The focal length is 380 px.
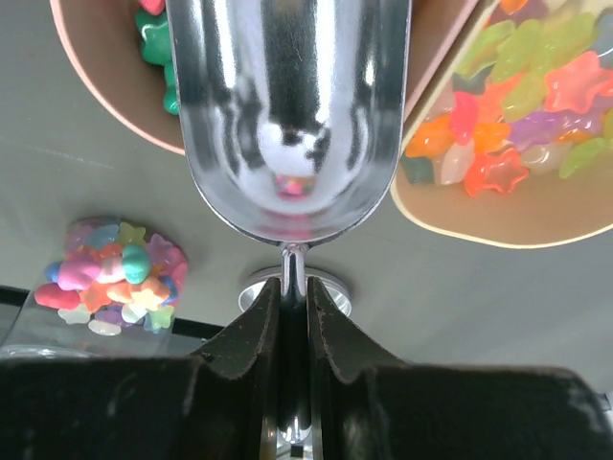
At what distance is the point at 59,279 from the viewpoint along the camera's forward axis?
0.212 metres

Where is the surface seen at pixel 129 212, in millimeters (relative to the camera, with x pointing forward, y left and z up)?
(229, 108, 13)

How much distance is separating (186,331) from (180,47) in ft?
1.108

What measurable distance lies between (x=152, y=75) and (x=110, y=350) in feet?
0.512

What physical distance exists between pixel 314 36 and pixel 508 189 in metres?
0.130

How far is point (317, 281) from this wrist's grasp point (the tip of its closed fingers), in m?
0.011

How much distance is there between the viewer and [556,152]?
0.160 meters

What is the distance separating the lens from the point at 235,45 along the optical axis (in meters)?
0.089

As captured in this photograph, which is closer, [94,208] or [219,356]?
[219,356]

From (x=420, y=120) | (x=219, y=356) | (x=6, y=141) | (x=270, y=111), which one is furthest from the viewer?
(x=6, y=141)

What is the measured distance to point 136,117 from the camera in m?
0.133

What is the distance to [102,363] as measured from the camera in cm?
3.4

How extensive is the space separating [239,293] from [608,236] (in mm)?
253

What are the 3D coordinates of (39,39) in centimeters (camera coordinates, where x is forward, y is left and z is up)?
(14.7, 10.6, 7.7)

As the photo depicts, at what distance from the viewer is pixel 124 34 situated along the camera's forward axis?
12.7 centimetres

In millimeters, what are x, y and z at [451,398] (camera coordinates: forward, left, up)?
(32, -12, -14)

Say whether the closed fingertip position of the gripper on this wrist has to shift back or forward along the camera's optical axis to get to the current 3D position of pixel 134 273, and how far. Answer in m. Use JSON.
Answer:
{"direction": "forward", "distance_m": 0.077}

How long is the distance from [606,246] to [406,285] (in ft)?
0.415

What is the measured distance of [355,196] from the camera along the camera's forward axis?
0.107 meters

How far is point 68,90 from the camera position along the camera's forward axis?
6.47 inches

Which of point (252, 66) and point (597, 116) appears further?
point (597, 116)

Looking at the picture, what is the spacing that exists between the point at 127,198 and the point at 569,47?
22.0 cm

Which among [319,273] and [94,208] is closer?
[94,208]

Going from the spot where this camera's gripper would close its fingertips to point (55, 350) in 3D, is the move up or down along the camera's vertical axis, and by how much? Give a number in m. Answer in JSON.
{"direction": "down", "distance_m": 0.041}

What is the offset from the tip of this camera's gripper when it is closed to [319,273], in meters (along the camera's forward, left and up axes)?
(0.118, -0.013, -0.008)

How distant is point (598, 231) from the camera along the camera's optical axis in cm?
15.2

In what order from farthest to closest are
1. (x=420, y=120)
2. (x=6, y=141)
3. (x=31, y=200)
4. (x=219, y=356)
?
(x=31, y=200) > (x=6, y=141) > (x=420, y=120) > (x=219, y=356)
